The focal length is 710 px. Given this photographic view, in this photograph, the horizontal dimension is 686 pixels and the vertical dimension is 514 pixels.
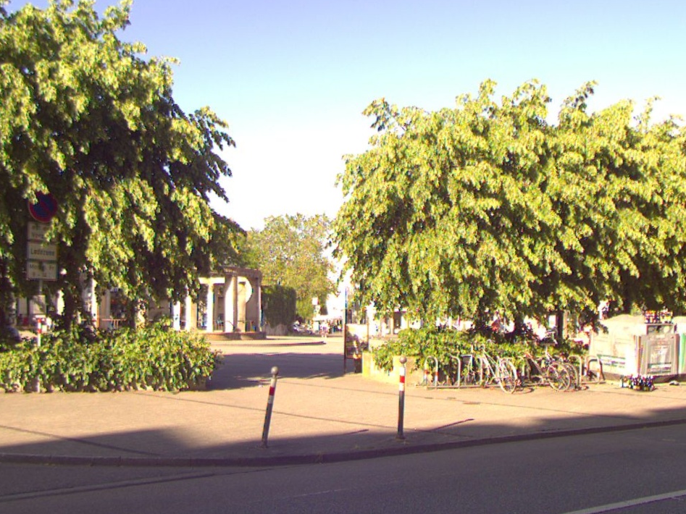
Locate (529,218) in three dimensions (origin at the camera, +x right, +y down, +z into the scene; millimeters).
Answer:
(4144, -790, 16237)

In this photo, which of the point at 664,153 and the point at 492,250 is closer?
the point at 492,250

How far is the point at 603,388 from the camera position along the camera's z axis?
1547 centimetres

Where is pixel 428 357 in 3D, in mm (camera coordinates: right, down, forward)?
(1889, 2153, 15883)

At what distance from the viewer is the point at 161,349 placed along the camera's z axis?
13.7 m

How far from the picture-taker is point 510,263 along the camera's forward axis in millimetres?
15478

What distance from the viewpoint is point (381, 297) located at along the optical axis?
16.8 meters

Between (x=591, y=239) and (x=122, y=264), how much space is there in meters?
11.3

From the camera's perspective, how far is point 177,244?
14.3 m

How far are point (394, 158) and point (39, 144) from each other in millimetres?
7678

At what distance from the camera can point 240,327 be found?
1375 inches

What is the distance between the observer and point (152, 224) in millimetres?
13734

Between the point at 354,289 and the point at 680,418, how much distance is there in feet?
25.6

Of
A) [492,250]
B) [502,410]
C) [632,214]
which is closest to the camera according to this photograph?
[502,410]

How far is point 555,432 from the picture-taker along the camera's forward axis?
10224mm

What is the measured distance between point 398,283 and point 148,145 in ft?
20.9

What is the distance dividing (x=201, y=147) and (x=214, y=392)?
202 inches

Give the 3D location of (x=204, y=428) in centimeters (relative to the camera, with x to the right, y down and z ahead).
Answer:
(-186, 221, 937)

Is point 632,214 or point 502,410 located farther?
point 632,214

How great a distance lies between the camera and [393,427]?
9685 millimetres

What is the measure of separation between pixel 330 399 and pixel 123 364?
4.16 meters

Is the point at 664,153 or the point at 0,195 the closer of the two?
the point at 0,195

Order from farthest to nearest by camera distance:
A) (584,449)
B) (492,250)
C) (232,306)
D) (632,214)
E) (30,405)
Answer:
(232,306)
(632,214)
(492,250)
(30,405)
(584,449)
